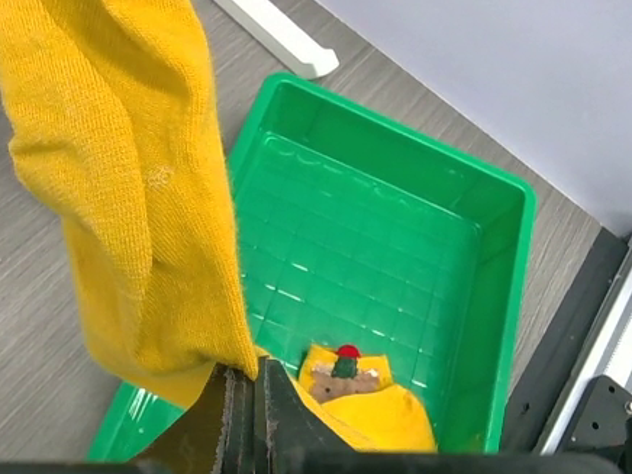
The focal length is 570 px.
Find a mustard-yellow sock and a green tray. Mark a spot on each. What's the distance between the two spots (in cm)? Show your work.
Mustard-yellow sock: at (100, 52), depth ~ 11.2 cm
Green tray: at (384, 241), depth ~ 49.4 cm
Difference in the image plane ~ 13.6 cm
Depth difference = 49.4 - 11.2 = 38.2 cm
Distance = sqrt(difference in the image plane**2 + depth difference**2) = sqrt(13.6**2 + 38.2**2) = 40.5 cm
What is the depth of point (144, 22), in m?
0.108
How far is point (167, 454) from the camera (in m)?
0.082
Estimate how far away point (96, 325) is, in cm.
15.0
